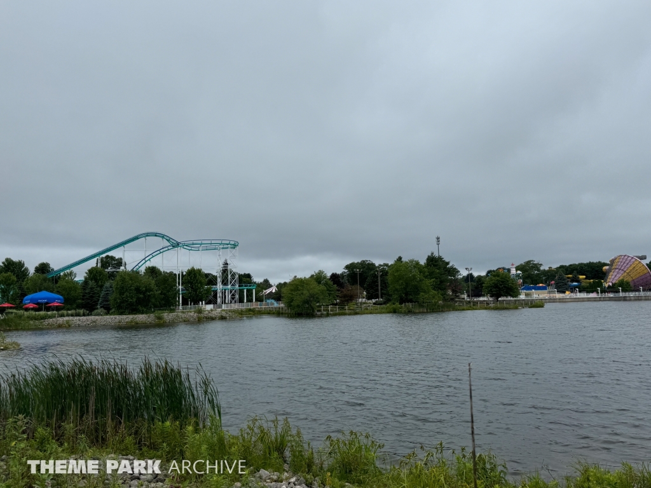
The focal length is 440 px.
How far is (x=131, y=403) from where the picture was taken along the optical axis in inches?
428

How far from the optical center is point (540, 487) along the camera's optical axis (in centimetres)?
758

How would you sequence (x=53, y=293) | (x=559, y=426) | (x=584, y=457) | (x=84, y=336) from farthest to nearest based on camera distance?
(x=53, y=293)
(x=84, y=336)
(x=559, y=426)
(x=584, y=457)

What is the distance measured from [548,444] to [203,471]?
866cm

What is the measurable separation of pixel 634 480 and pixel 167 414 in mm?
9626

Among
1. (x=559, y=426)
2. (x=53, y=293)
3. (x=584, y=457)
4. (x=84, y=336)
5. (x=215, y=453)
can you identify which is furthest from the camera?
(x=53, y=293)

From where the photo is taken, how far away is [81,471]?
7320mm

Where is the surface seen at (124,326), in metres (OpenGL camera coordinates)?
(-28.03, -11.47, -61.16)

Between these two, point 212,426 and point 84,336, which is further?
point 84,336

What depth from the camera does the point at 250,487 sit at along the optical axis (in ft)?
22.8

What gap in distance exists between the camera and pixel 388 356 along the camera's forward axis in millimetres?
26656

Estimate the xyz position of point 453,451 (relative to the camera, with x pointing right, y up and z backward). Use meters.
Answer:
(2.93, -4.75, -10.05)

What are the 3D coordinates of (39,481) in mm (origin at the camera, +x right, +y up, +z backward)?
(-4163, -3459, -6395)

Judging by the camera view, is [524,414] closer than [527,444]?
No

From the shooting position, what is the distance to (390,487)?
7398 millimetres

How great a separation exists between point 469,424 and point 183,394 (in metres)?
8.13

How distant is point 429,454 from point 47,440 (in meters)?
7.98

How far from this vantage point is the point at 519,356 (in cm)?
2530

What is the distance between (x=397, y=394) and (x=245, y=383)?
677 centimetres

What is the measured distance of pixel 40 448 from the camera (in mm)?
8773

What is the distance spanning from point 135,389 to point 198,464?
359 centimetres

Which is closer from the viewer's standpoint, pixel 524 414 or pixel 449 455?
pixel 449 455

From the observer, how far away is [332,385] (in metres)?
18.4
